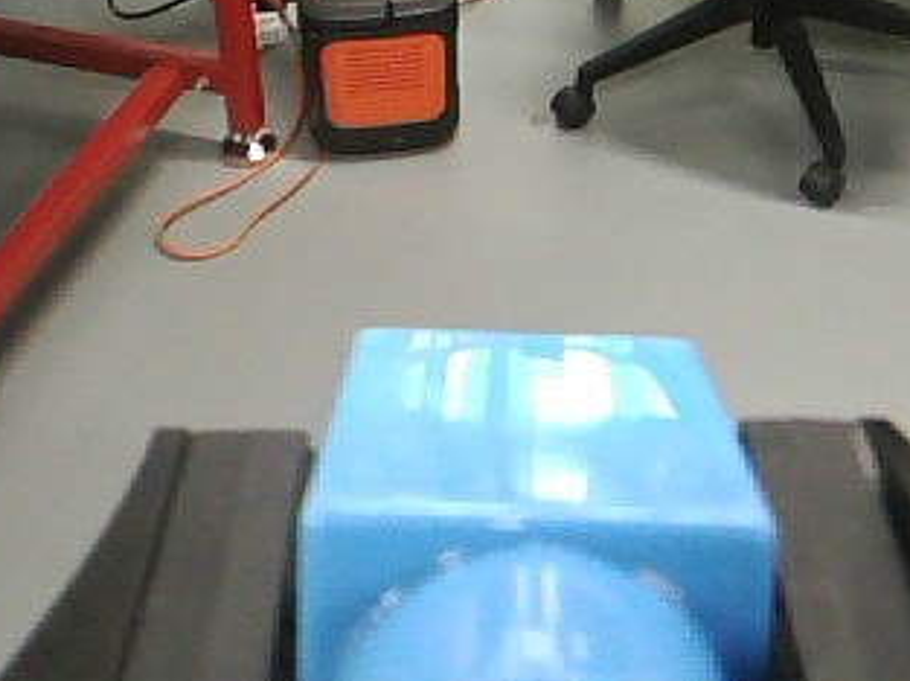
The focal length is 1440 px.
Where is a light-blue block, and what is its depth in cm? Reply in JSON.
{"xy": [475, 443], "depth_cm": 9.6}
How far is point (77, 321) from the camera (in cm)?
174.1
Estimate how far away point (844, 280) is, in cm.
178.8
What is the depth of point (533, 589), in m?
0.086
